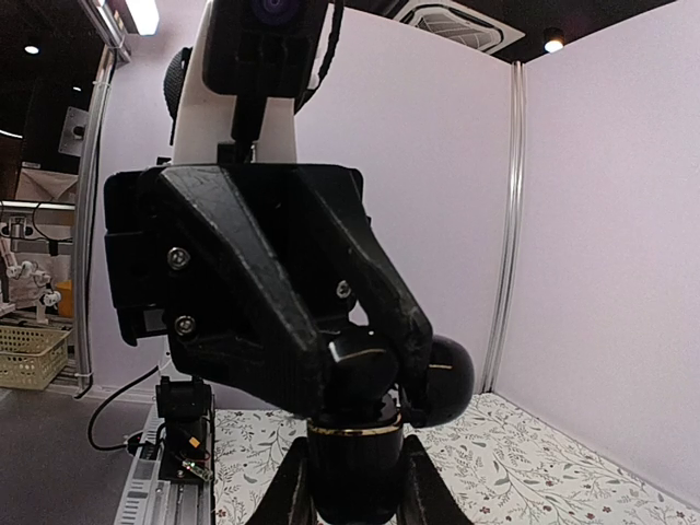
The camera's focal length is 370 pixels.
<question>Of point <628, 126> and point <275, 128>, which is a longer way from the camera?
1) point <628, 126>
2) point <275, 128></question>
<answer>1</answer>
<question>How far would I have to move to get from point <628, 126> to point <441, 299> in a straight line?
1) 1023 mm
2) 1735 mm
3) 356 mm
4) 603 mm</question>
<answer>4</answer>
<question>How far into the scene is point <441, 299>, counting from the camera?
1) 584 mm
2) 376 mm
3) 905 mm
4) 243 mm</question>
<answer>3</answer>
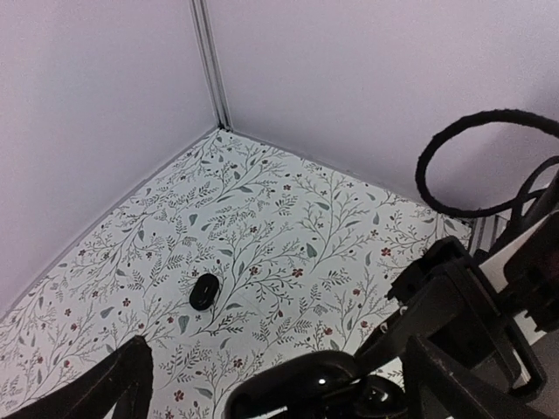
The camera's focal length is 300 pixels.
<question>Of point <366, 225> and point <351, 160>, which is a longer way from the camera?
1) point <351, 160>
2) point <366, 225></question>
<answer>1</answer>
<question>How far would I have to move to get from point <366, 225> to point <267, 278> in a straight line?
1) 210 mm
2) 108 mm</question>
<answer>1</answer>
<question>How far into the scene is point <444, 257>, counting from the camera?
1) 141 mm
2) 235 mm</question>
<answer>1</answer>
